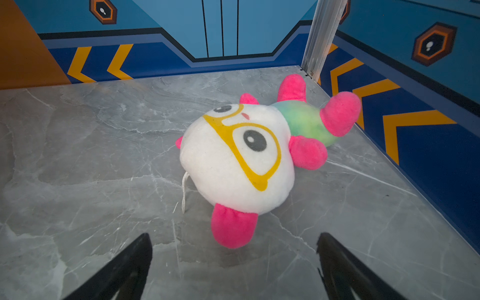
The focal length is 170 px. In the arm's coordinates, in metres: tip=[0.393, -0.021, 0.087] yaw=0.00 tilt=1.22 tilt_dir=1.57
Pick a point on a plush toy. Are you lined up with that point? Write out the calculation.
Plush toy: at (234, 160)
Going straight down, the gripper lands at: (232, 268)
Gap right in the image ≈ 0.002 m
Gap up in the image ≈ 0.056 m
Image right, in the arm's axes = (cos(yaw), sin(yaw)) = (cos(0.00), sin(0.00)) = (1.000, 0.000)
Image up, in the arm's axes = (-sin(yaw), cos(yaw)) = (0.000, 1.000)
Move = gap right · image right + gap up · image up = 0.002 · (1.000, 0.000) + 0.056 · (0.000, 1.000) = (0.002, 0.056) m
New position = tip + move = (0.393, -0.021) + (0.002, 0.056) = (0.395, 0.035) m
Length of the move = √(0.002² + 0.056²) = 0.056 m
Lined up (within 0.02 m)? 0.056 ≥ 0.02, so no
